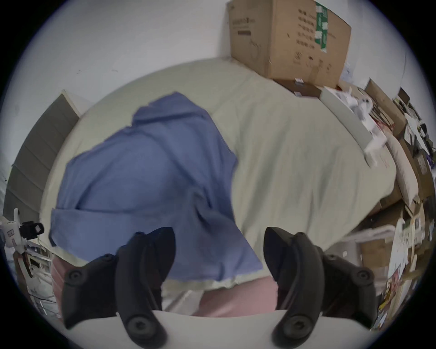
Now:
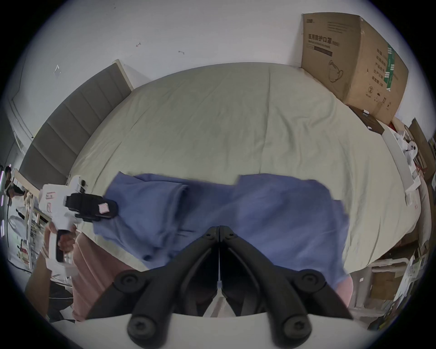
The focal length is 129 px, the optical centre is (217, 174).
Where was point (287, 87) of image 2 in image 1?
[198, 80]
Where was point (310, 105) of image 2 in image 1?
[214, 91]
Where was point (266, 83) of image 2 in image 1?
[178, 83]
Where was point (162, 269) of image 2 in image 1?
on the gripper
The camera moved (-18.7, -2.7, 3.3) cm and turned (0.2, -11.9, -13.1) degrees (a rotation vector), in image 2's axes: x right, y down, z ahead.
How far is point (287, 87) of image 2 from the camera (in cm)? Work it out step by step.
Same point in image 1: (198, 80)
Lens distortion: too large to triangulate
Estimated depth ≈ 40.5 cm
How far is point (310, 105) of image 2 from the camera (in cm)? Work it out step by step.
Same point in image 1: (214, 91)
Lens distortion: too large to triangulate
Estimated depth ≈ 32.4 cm
